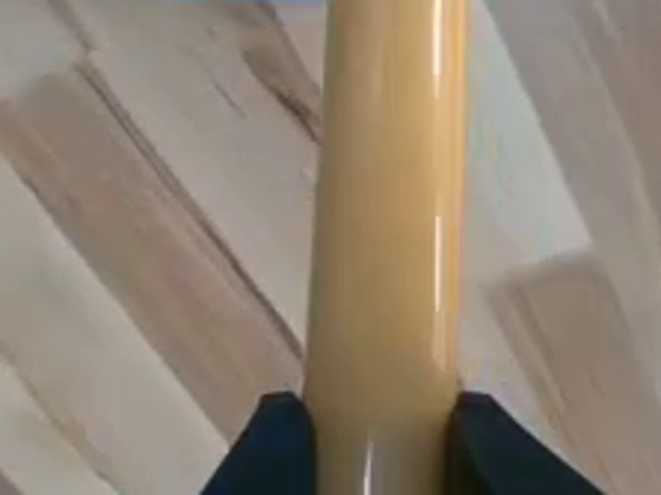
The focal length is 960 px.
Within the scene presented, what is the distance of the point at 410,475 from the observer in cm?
9.7

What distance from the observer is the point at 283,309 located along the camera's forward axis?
274mm

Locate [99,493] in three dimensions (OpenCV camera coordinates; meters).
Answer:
(-0.081, 0.087, 0.333)

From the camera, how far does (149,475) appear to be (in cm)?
32.4

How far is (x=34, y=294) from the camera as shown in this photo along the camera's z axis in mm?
281

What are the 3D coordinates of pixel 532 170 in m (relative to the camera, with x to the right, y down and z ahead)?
(0.049, -0.019, 0.238)

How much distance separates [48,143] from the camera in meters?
0.250

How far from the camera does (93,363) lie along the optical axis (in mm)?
295

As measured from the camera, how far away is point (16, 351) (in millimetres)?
297

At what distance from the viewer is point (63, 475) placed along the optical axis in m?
0.330

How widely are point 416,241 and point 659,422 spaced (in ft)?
0.695

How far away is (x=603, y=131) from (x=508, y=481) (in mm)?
162

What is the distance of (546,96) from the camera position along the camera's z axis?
0.744ft

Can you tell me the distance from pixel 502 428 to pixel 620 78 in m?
0.146

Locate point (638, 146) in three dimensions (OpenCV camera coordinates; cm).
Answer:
(7.3, -2.4, 23.2)

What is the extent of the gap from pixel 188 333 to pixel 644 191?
0.133 m

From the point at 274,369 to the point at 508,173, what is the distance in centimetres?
9.5
